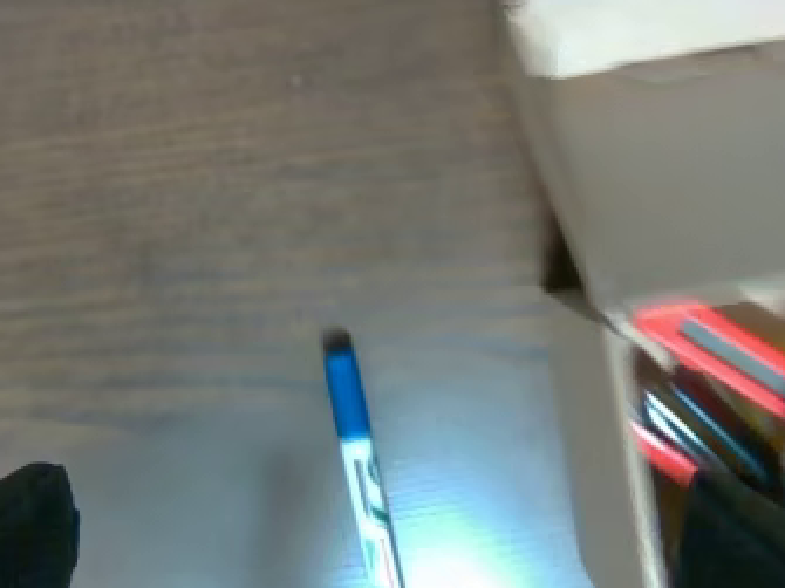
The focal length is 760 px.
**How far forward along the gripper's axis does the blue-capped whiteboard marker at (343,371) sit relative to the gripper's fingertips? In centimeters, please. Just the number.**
21.4

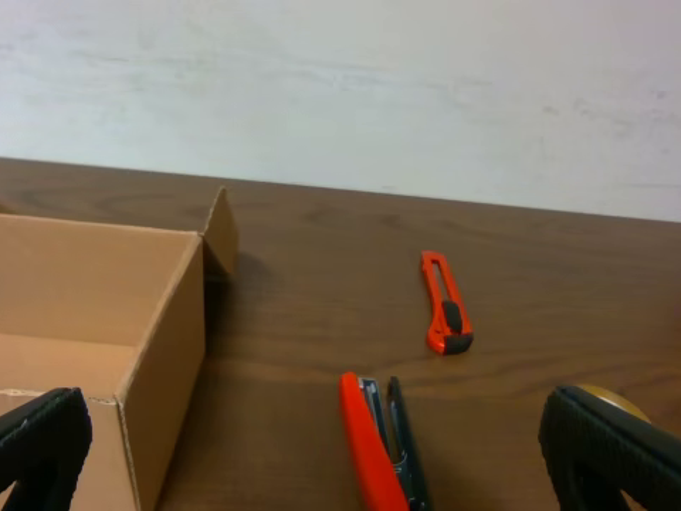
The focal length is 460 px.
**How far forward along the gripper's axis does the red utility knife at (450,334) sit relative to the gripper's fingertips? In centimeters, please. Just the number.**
23.4

